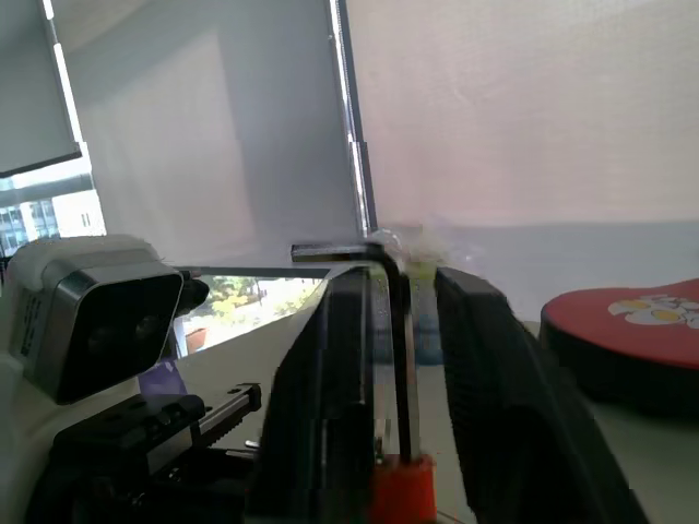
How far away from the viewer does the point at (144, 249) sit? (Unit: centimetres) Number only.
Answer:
14.6
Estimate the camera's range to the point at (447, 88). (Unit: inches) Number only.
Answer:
30.9
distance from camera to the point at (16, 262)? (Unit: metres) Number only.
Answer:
0.120
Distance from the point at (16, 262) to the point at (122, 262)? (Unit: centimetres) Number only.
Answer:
2.7
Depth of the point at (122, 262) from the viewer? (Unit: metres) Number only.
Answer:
0.132
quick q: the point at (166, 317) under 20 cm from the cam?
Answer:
Yes
